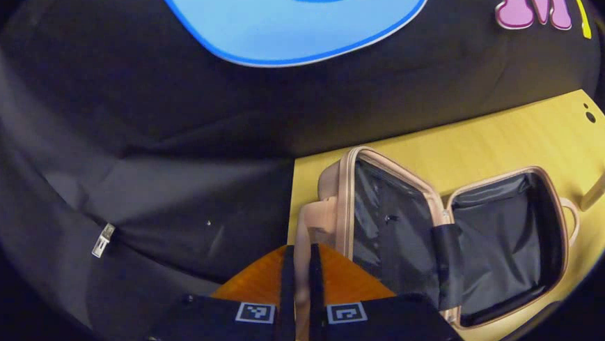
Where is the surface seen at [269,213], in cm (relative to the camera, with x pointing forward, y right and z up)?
(62.3, -9.2, -13.9)

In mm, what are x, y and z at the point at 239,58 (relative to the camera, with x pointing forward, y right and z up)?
(224, -74, 143)

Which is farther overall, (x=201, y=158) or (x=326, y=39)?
(x=201, y=158)

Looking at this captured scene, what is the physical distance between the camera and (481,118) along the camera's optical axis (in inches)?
17.85

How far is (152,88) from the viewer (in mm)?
246

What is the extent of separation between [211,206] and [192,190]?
8.4 cm

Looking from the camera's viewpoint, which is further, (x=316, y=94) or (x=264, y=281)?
(x=316, y=94)

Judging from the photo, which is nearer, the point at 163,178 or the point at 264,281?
the point at 264,281

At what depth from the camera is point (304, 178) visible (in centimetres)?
59.2

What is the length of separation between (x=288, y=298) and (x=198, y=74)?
0.286 meters

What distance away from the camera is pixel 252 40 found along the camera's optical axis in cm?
20.2

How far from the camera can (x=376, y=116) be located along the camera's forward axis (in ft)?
1.314

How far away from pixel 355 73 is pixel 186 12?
0.230m

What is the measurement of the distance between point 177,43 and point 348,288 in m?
0.296

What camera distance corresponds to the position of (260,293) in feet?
0.275

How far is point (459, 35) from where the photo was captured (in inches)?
7.77

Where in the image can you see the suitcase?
(457, 238)

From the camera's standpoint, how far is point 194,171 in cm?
47.5
